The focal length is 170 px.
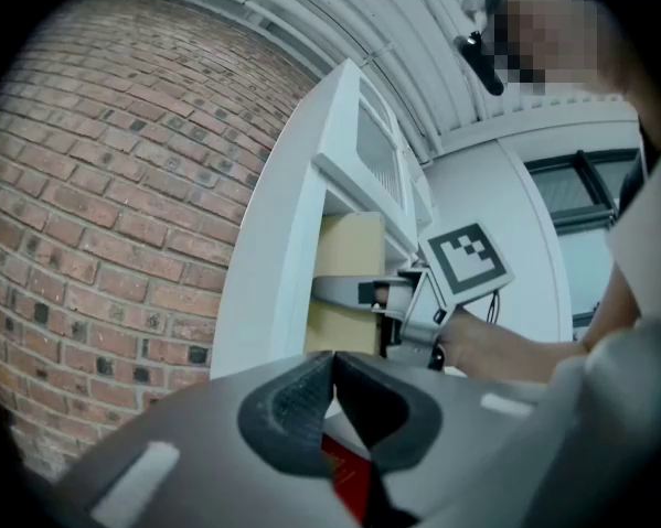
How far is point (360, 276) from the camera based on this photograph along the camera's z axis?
0.15 metres

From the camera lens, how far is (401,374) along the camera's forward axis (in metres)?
0.07

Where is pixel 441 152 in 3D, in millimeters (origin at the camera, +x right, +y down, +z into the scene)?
(1009, -1020, 1187)

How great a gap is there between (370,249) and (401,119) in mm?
1445

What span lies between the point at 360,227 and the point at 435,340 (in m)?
0.15

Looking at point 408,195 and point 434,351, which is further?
point 408,195

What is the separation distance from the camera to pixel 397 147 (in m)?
0.41

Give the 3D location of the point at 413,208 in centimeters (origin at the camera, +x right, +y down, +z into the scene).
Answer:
(20.8, -14.0, 38.5)

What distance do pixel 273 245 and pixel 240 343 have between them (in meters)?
0.11

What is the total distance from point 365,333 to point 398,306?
0.05m

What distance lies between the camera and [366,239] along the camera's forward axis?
19.6cm

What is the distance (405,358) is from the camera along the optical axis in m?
0.13

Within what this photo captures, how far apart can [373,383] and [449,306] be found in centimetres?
8.2

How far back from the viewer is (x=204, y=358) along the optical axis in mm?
290

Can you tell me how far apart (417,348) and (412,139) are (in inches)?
64.31

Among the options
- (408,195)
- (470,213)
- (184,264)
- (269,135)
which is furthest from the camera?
(470,213)

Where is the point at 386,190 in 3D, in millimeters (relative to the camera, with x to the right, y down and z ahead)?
(101, -134, 278)

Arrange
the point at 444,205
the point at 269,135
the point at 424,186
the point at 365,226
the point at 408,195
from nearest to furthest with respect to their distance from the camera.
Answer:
the point at 365,226 → the point at 408,195 → the point at 269,135 → the point at 424,186 → the point at 444,205

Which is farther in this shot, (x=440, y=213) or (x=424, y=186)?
(x=440, y=213)

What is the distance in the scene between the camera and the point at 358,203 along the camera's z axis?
0.22 metres

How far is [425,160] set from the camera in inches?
51.18

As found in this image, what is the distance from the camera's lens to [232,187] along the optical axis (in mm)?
390

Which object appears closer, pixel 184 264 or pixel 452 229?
pixel 452 229
